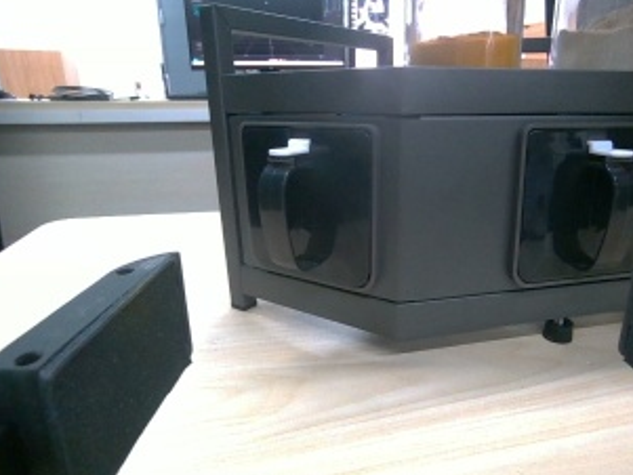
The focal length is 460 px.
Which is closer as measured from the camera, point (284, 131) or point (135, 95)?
point (284, 131)

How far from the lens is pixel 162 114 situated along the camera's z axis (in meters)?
1.496

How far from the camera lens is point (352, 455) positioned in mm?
149

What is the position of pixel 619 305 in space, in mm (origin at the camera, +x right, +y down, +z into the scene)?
(153, 35, 216)

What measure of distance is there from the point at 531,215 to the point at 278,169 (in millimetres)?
112

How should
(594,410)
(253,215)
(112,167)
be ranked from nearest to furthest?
(594,410), (253,215), (112,167)

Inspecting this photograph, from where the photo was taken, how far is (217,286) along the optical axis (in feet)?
0.968

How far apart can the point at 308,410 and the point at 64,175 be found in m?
1.578

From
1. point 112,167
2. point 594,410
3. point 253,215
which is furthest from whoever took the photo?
point 112,167

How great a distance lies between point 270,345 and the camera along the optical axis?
22.2 centimetres

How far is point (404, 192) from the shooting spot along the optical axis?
182 millimetres

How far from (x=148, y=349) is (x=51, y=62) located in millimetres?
4024

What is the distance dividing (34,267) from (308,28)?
9.97 inches

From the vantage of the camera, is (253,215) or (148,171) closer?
(253,215)

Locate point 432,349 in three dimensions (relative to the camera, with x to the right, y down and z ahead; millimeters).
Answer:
(55, 53, 212)

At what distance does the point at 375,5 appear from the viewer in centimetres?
178.0

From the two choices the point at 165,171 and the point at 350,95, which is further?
the point at 165,171

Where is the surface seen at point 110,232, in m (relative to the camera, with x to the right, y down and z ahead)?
(-0.187, -0.005, 0.434)

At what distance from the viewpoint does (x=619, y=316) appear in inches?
9.29

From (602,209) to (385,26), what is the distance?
72.09 inches

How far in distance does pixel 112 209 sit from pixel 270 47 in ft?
2.813

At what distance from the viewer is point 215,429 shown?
16.5 centimetres

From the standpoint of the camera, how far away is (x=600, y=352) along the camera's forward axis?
0.204 m
